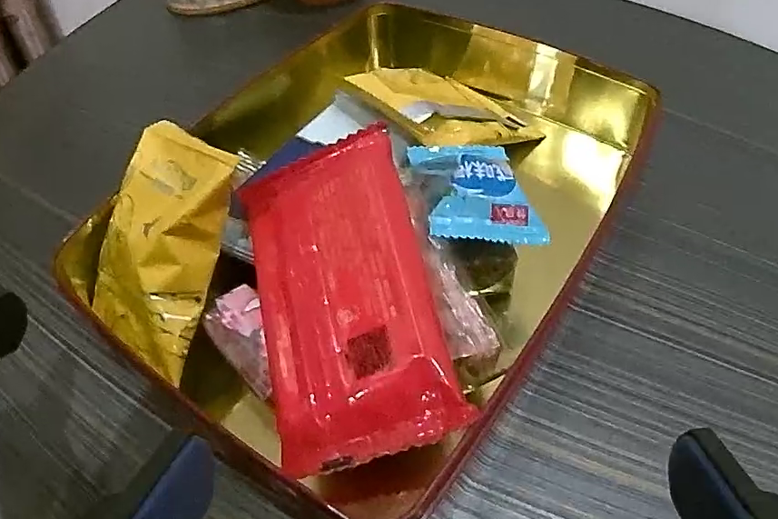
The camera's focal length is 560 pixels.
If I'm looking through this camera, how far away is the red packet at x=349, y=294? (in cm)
17.4

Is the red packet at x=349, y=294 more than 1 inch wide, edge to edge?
Yep

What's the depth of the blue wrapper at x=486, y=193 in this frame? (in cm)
20.8

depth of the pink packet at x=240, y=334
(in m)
0.191

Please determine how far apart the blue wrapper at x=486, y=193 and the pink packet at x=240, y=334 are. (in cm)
10.4

